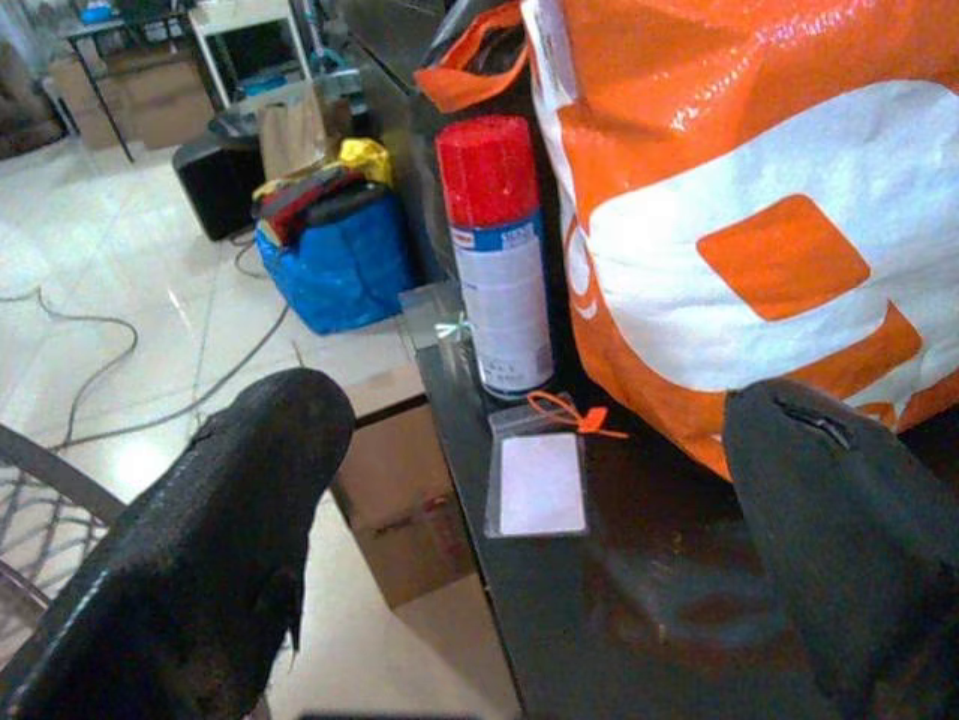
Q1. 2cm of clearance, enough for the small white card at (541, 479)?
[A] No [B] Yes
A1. A

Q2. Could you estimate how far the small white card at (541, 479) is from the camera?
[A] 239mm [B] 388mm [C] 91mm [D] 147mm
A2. B

